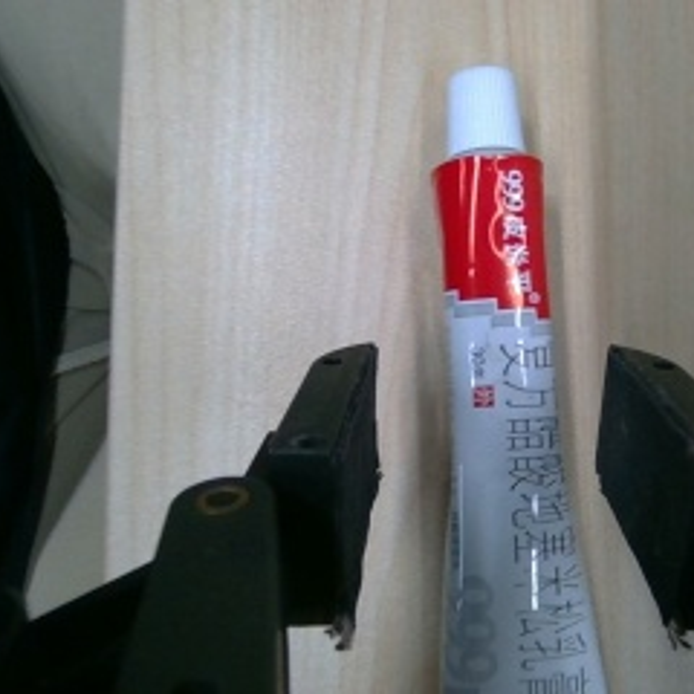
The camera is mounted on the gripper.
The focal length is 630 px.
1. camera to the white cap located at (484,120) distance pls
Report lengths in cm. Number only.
11.4
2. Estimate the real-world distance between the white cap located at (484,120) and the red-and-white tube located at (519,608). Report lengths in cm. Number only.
8.9
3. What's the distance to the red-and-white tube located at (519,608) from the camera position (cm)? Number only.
11.3
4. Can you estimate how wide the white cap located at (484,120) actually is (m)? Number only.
0.012
